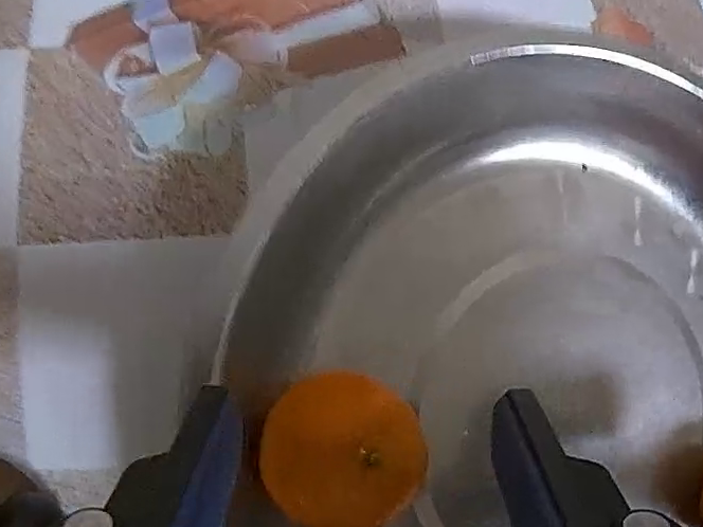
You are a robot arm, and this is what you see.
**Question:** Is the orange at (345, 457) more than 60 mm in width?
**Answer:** no

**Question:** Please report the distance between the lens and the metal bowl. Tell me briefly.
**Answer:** The camera depth at the metal bowl is 204 mm.

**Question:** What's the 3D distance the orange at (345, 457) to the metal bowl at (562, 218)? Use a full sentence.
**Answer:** In the real scene, the orange at (345, 457) and the metal bowl at (562, 218) are separated by 109 mm, point to point.

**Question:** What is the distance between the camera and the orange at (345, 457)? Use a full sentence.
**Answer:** As far as I can tell, the orange at (345, 457) is 139 mm from the camera.

